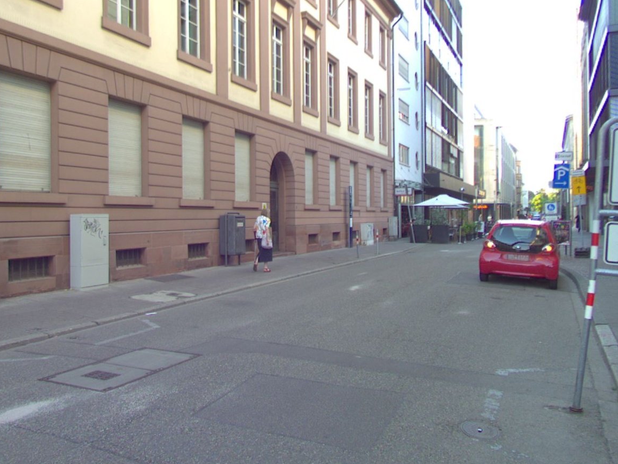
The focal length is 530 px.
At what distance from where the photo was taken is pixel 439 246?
92.0ft

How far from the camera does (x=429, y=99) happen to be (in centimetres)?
4344

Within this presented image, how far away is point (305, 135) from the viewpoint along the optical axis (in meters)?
21.1

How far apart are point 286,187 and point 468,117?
48.7m

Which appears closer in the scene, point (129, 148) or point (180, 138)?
point (129, 148)

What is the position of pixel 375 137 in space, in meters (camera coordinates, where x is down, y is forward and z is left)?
(-5.13, 30.22, -3.62)

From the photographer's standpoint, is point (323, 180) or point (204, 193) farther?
point (323, 180)

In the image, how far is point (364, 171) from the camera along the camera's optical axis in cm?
2812

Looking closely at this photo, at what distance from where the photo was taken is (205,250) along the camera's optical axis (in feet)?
48.2

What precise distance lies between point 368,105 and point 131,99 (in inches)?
775

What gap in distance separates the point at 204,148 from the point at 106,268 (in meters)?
5.40

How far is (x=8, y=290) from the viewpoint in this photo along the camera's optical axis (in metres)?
8.75

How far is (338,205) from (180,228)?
12247 millimetres

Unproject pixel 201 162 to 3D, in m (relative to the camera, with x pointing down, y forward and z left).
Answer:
(-1.92, 14.77, 3.03)

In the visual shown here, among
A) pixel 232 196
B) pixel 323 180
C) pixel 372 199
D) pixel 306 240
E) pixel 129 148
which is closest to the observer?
pixel 129 148

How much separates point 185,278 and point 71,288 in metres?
3.11

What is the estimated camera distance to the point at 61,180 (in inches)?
388

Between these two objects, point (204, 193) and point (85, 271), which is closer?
point (85, 271)

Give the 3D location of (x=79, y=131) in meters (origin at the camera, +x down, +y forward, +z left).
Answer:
(-1.99, 10.28, 4.67)

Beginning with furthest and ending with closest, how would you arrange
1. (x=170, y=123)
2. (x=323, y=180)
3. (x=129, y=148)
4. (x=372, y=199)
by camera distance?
(x=372, y=199)
(x=323, y=180)
(x=170, y=123)
(x=129, y=148)

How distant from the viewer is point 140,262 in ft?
40.0

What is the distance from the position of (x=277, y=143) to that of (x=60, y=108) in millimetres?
9679

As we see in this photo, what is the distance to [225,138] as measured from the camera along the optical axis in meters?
15.5
